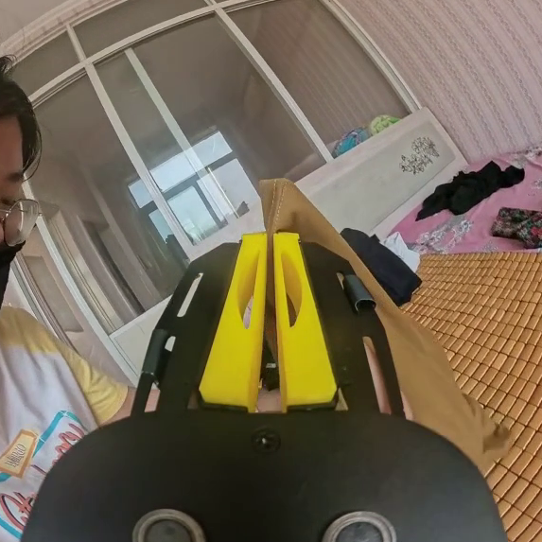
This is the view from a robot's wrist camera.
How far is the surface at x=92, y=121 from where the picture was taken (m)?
1.435 meters from the camera.
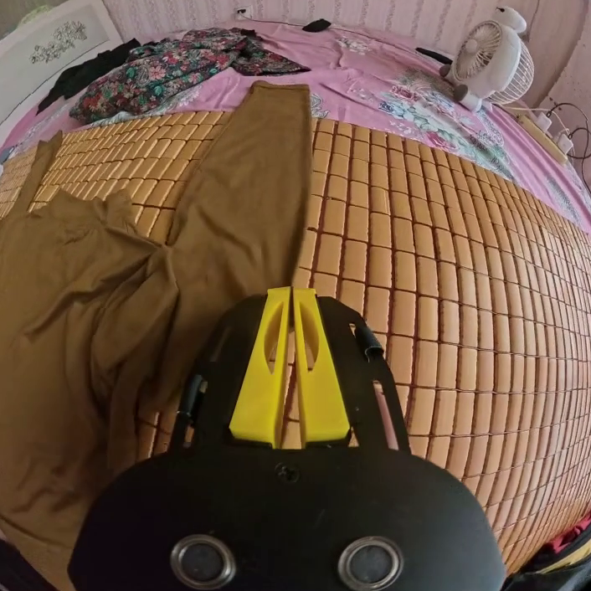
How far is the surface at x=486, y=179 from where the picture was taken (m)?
0.295 meters from the camera.
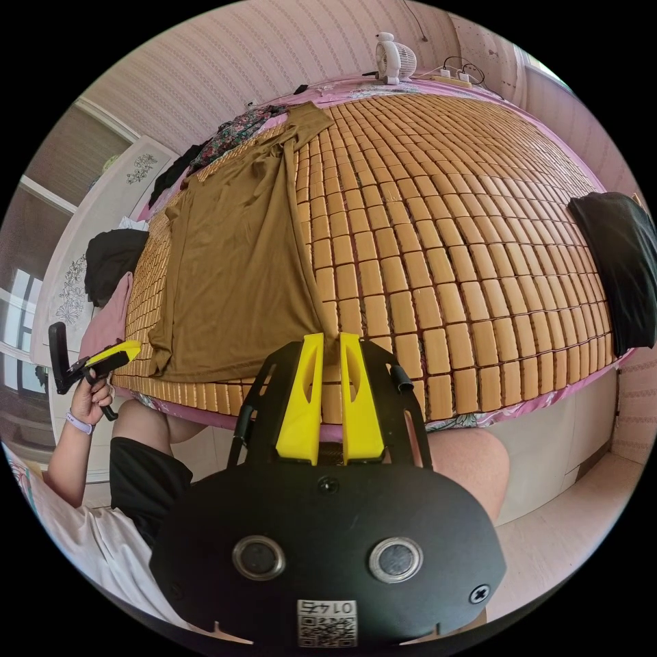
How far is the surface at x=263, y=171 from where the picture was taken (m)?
0.335 meters from the camera.
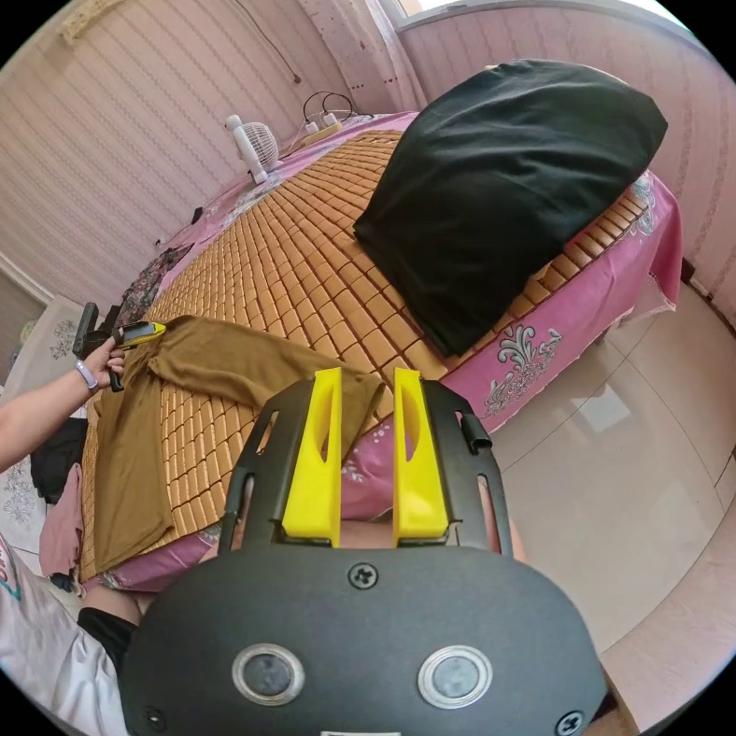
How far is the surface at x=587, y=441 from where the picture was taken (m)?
0.625 meters from the camera.
